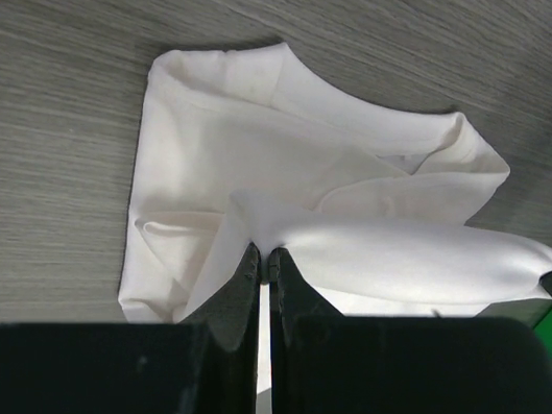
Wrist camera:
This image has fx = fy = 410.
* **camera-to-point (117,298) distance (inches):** 9.7
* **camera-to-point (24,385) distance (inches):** 1.2
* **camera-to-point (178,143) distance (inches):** 8.1
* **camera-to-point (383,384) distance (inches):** 1.2
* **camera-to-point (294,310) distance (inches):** 3.3
